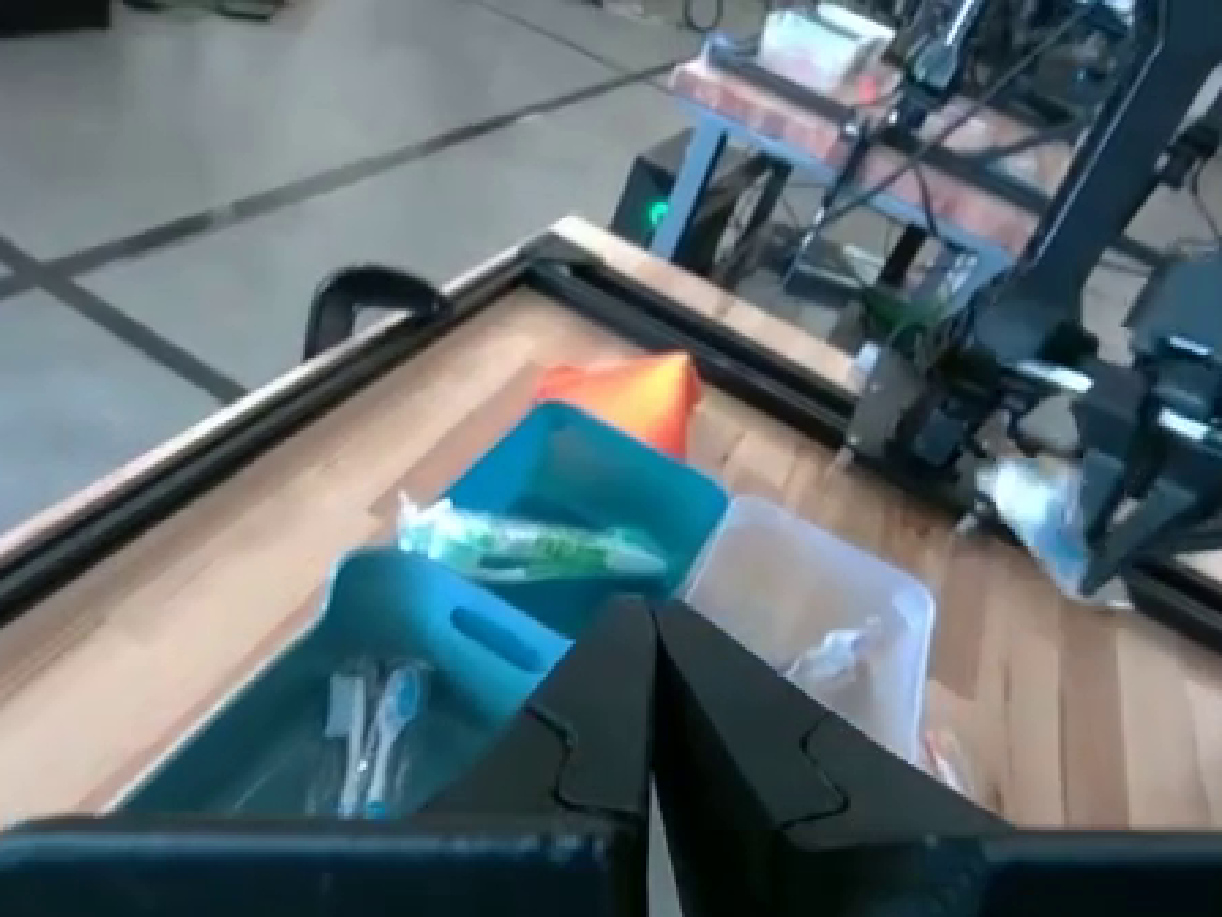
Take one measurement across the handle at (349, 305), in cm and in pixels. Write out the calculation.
Actual size ≈ 8.9 cm
Edge pixels: (309, 320), (425, 280)
Size in the image = √((425 − 309)² + (320 − 280)²) = 123 px
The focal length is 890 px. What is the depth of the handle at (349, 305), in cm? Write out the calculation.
Depth = focal length × actual size ÷ size in the image = 890 × 8.9 ÷ 123 = 64.4 cm
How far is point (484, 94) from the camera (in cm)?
372.8
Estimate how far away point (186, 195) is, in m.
2.438
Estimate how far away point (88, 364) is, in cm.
180.7
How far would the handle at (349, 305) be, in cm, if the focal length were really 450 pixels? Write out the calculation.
Depth = focal length × actual size ÷ size in the image = 450 × 8.9 ÷ 123 = 32.6 cm
